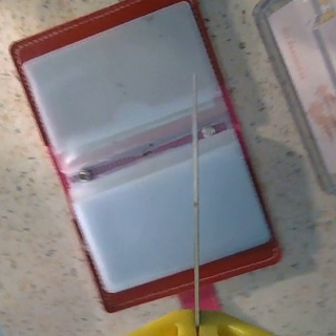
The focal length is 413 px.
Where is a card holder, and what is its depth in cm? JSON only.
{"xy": [138, 143], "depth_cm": 21.6}
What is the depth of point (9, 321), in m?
0.243
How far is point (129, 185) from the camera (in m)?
0.218
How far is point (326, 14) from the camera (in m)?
0.185
